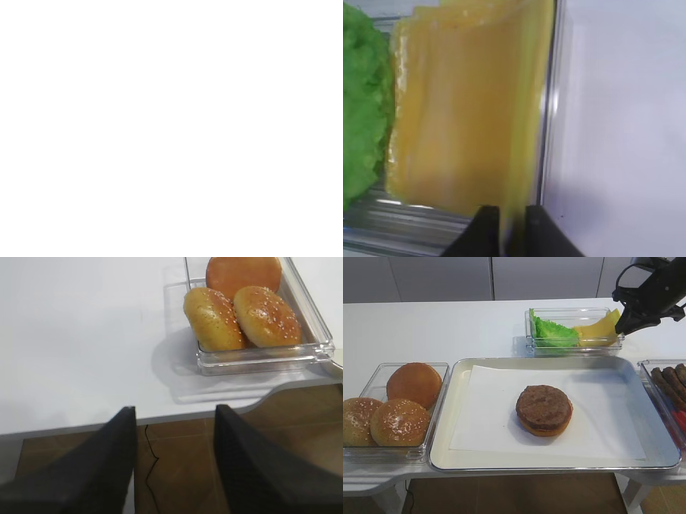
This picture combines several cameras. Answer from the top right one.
Operator: The yellow cheese slice @ column 464, row 109 is on the left or the right of the end effector?
Robot: left
Operator: My hand camera: how far up or down to the yellow cheese slice @ column 464, row 109 from my aim? In metres, please. A rough figure will do. Positive means up.
Robot: 0.03
